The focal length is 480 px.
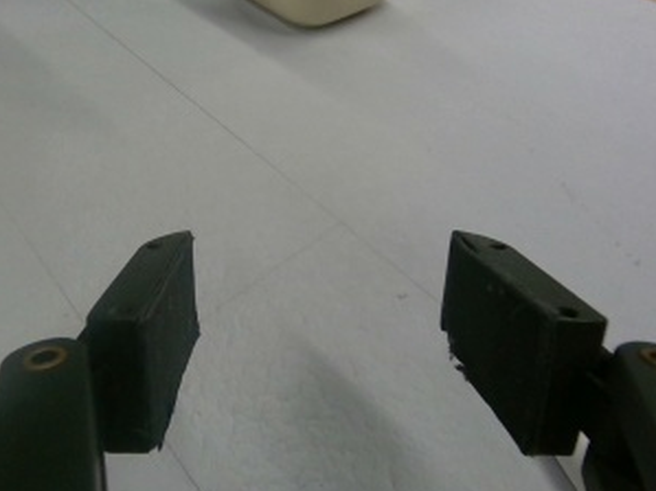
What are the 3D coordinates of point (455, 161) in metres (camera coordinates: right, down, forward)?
(0.053, -0.036, 0.208)

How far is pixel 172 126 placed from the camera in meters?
0.20

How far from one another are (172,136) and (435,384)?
141mm

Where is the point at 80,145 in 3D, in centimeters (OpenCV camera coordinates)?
(-10.3, -4.2, 18.7)

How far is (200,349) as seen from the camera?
5.51 inches

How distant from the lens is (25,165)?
0.579 feet

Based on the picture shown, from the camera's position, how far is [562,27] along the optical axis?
295 millimetres

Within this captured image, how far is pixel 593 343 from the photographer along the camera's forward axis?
2.93 inches

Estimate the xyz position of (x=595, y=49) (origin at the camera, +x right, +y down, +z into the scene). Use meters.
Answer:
(0.149, -0.110, 0.283)

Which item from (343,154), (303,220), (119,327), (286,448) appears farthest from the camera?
(343,154)

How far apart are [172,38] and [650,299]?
0.24 meters

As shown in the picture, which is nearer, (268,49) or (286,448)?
(286,448)

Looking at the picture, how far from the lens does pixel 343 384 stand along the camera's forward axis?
140 millimetres

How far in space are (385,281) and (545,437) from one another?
8.9cm

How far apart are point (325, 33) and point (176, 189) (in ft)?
0.46

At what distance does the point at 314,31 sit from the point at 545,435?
24.1cm

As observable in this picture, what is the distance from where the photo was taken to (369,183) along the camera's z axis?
194 mm

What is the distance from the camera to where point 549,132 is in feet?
0.75

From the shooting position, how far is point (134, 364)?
6.9 cm

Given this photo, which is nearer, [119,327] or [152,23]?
[119,327]

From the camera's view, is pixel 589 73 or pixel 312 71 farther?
pixel 589 73

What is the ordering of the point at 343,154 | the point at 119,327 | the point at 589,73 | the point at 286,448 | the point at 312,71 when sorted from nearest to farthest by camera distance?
the point at 119,327, the point at 286,448, the point at 343,154, the point at 312,71, the point at 589,73

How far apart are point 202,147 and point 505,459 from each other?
15.3cm
